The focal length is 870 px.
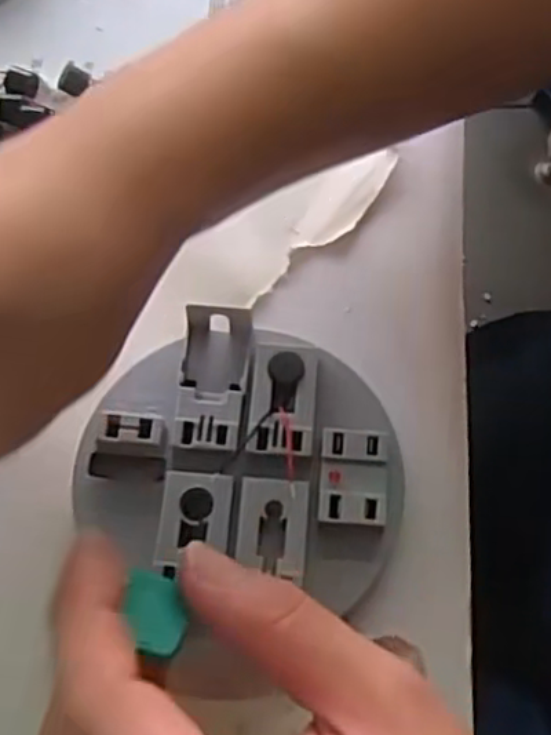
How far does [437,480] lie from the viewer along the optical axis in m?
0.291

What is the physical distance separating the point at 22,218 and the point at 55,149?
0.019m

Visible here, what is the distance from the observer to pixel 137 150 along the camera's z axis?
206 millimetres

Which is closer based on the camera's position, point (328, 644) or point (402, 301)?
point (328, 644)

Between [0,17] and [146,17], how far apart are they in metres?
0.062

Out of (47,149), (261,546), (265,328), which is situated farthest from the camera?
(265,328)

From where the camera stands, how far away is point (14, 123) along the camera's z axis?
1.127ft

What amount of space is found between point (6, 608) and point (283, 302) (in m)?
0.137

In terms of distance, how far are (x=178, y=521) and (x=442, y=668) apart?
0.091 metres

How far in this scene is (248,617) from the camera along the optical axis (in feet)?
0.721

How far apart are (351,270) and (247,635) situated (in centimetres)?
15.0

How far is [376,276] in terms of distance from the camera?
0.324 meters

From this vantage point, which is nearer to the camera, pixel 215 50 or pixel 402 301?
pixel 215 50

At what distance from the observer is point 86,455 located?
28.4 centimetres

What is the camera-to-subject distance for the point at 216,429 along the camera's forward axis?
0.279m

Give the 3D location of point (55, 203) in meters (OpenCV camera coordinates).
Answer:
(-0.050, -0.038, 0.199)

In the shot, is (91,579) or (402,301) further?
(402,301)

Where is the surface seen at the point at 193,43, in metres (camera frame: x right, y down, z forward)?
(-0.021, -0.084, 0.219)

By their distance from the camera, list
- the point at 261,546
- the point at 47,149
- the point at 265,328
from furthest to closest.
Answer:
the point at 265,328 > the point at 261,546 > the point at 47,149

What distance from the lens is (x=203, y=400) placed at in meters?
0.284

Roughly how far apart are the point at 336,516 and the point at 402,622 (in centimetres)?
3.8

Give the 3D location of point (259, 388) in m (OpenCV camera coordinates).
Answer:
(-0.005, 0.006, 0.285)

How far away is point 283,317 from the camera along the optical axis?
1.034 ft
